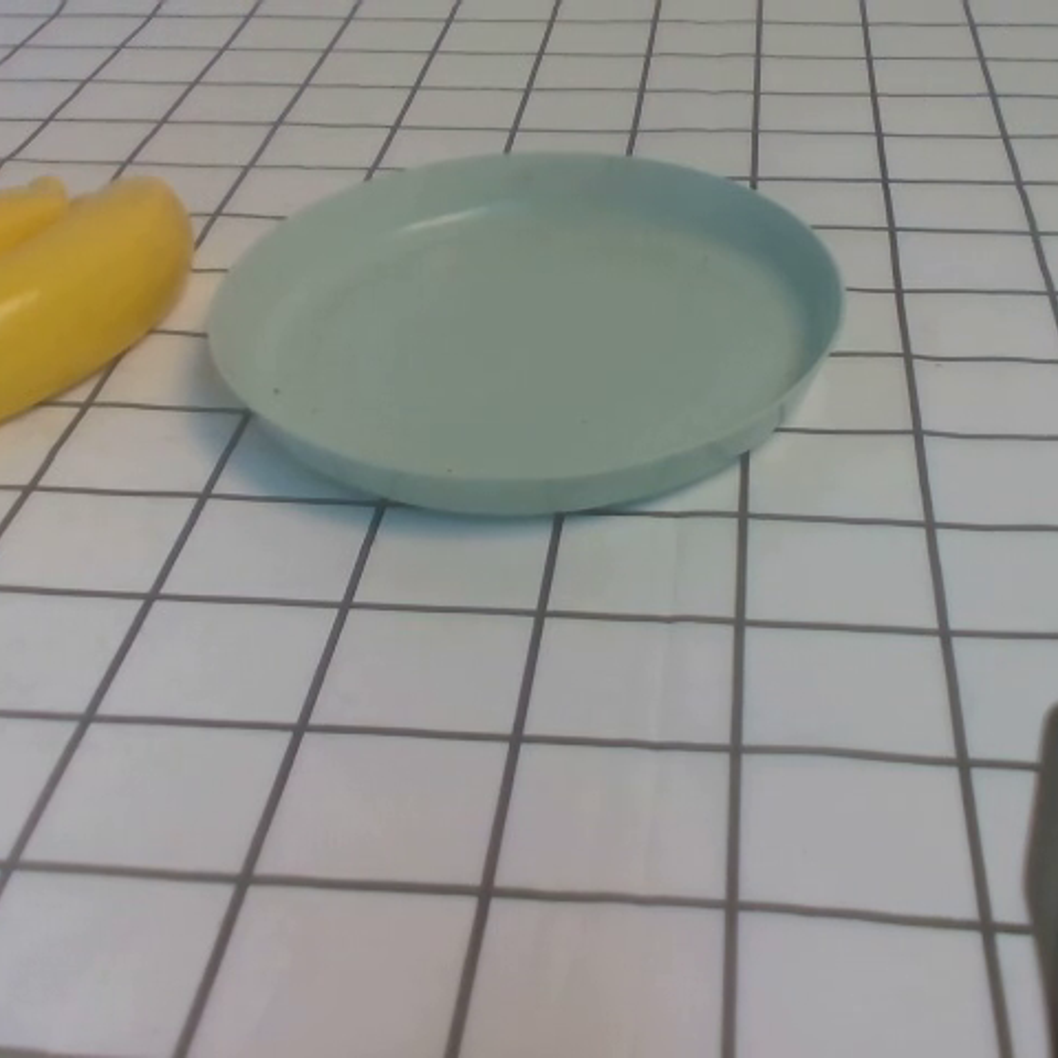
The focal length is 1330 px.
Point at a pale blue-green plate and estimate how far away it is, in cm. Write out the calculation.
Pixel: (521, 320)
Edges: (210, 335), (836, 335)
Apparent size = 836 − 210 = 626 px
True size ≈ 18.7 cm
Depth = focal length × true size / apparent size = 1330 × 18.7 / 626 = 39.7 cm
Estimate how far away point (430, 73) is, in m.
0.591
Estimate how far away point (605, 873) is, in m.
0.275
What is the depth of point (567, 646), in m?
0.325
